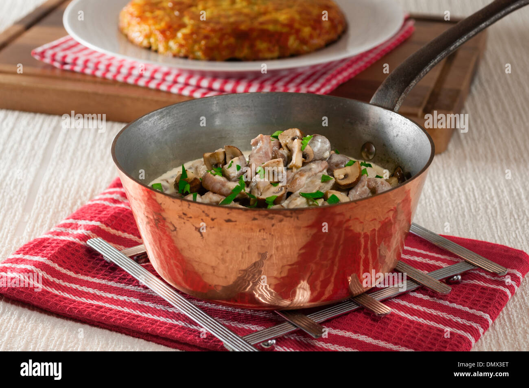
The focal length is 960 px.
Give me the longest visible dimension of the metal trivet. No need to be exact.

0.25m

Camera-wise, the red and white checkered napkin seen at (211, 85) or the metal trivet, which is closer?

the metal trivet

